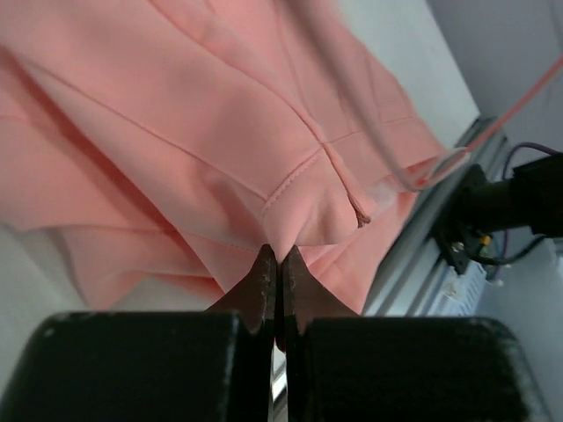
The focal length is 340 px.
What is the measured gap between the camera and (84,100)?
5.77 inches

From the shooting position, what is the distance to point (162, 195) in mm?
152

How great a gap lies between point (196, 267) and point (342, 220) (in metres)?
0.086

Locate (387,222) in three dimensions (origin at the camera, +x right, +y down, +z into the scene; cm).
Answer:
(9.2, 0.8, 30.8)

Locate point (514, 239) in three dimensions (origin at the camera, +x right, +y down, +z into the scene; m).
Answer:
(0.357, 0.040, 0.530)

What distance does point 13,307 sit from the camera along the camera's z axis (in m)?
0.148

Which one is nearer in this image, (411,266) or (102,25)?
(102,25)

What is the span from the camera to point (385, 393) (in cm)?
3.0

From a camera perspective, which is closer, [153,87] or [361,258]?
[153,87]

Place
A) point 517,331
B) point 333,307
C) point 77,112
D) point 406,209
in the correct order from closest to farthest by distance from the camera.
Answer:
point 333,307, point 77,112, point 406,209, point 517,331

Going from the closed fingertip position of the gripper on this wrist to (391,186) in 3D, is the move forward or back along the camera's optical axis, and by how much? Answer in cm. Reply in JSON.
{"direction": "forward", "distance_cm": 15.0}

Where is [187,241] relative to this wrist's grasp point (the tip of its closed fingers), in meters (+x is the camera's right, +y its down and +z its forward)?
(-0.044, -0.005, 0.013)

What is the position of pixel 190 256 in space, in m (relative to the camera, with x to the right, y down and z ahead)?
(-0.051, 0.023, 0.185)

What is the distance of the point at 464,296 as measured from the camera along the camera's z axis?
0.406 meters

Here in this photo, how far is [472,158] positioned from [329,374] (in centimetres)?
58.3

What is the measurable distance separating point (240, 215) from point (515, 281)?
0.534 metres

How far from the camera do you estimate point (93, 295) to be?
16.5 centimetres

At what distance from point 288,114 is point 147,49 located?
7.1 centimetres

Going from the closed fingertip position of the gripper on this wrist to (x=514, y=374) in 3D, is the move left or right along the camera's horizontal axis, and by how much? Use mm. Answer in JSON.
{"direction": "right", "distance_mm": 23}

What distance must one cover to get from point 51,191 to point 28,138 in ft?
0.082

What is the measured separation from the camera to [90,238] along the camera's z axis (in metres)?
0.163

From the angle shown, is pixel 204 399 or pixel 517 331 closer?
pixel 204 399

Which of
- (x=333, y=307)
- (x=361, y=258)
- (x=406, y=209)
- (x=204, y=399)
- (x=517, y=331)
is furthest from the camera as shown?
(x=517, y=331)

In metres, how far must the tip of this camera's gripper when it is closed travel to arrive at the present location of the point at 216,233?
0.030

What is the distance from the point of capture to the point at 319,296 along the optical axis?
3.60 inches

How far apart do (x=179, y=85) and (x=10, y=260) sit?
10.9 cm

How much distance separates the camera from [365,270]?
10.74 inches
